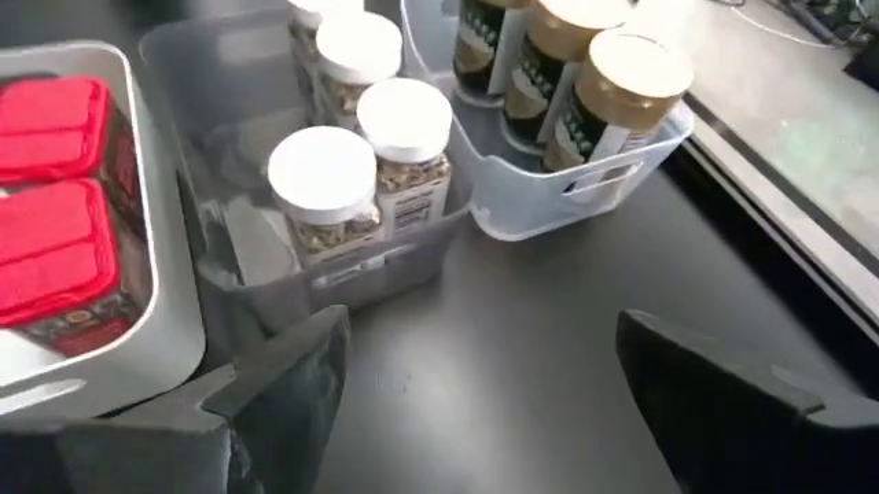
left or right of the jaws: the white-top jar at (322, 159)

Left, that's it.

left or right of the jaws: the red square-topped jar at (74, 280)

Left, that's it.

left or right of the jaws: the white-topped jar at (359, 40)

Left, that's it.

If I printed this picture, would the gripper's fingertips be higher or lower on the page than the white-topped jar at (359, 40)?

The gripper's fingertips are lower in the picture.

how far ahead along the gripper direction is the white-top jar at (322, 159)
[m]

Roughly 0.104 m.

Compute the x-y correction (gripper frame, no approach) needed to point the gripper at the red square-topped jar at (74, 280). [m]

Move 0.164 m left and 0.021 m down.

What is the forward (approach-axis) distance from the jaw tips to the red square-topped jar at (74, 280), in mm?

Around 73 mm to go.

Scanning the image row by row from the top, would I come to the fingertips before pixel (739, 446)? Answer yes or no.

Yes.

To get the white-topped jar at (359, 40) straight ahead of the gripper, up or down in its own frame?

Go up.

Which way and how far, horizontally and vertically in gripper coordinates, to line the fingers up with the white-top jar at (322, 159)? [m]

Move 0.064 m left and 0.024 m up.

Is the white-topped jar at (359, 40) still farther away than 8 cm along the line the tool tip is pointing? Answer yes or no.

Yes.

